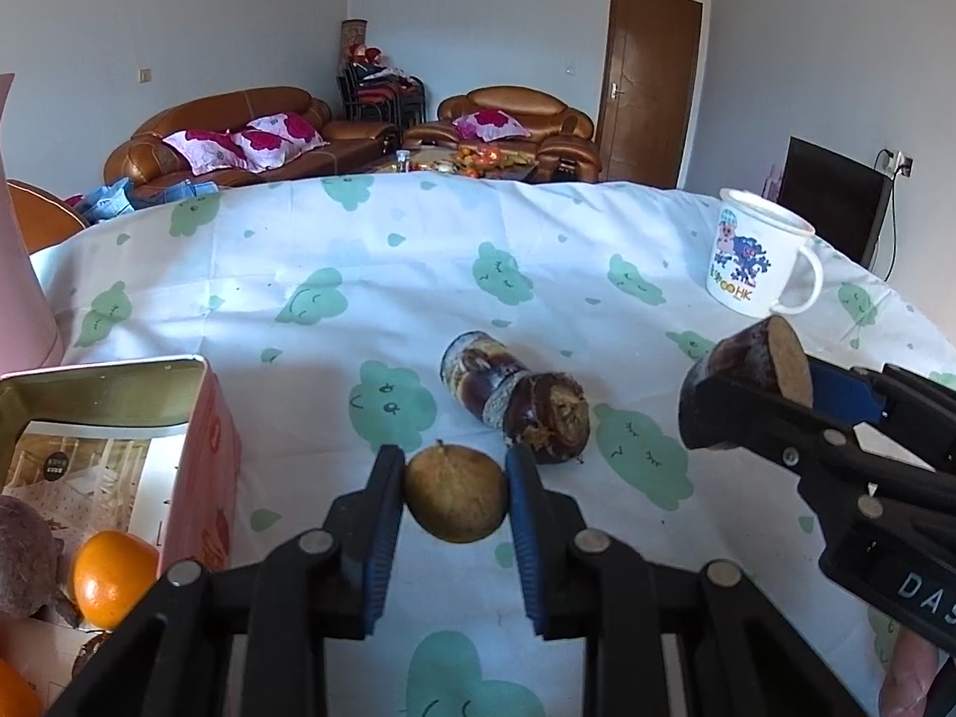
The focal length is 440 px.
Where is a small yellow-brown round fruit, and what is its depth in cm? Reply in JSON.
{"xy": [452, 486], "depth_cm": 10.3}
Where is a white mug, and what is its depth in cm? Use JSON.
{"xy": [761, 239], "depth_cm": 29.5}
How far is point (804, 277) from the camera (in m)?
0.31
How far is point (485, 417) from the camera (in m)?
0.20
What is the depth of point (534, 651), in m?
0.12
